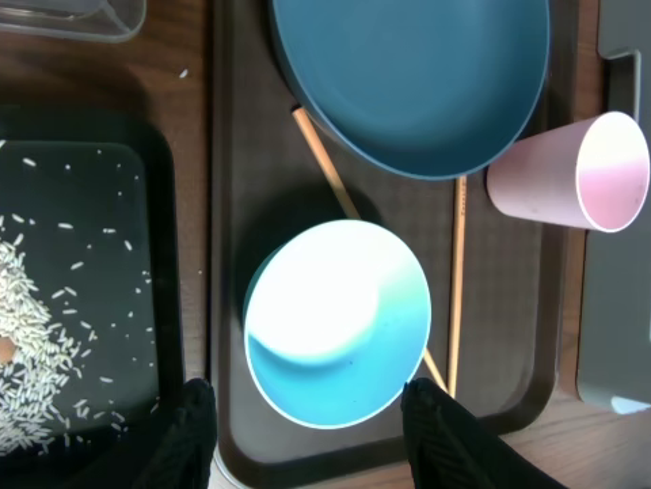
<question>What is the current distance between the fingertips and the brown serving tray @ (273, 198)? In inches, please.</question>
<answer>It's 7.7 inches.</answer>
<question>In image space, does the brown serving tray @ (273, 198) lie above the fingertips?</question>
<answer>Yes.</answer>
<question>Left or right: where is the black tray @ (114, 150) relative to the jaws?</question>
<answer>Going by the photo, left.</answer>
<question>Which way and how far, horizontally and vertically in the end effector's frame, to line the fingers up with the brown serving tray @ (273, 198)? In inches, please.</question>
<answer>It's 0.8 inches left and 1.0 inches down in the gripper's frame.</answer>
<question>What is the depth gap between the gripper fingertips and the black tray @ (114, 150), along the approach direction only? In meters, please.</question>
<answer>Estimated 0.168 meters.</answer>
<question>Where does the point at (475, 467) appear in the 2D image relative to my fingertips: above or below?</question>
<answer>In the 2D image, the point at (475, 467) is below the fingertips.</answer>
